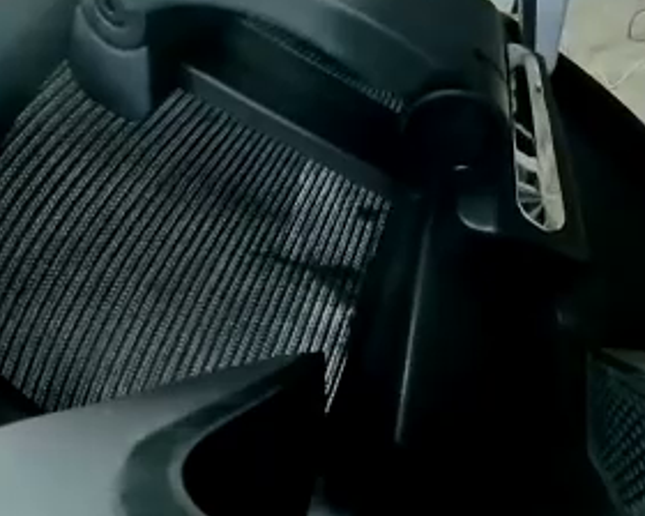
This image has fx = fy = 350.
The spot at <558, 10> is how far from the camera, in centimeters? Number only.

11.6

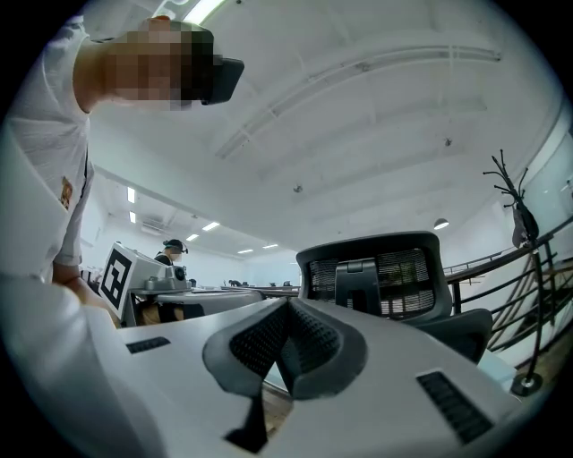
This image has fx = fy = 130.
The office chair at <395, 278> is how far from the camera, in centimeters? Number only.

18.6

